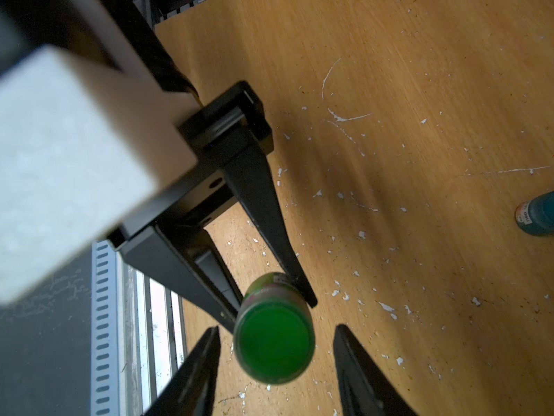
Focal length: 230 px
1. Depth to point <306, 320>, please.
Around 8.8 cm.
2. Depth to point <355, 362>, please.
Around 7.4 cm.
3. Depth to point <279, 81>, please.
Around 34.9 cm.
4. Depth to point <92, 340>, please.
Around 30.5 cm.
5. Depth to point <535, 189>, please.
Around 24.4 cm.
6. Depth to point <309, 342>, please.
Around 8.8 cm.
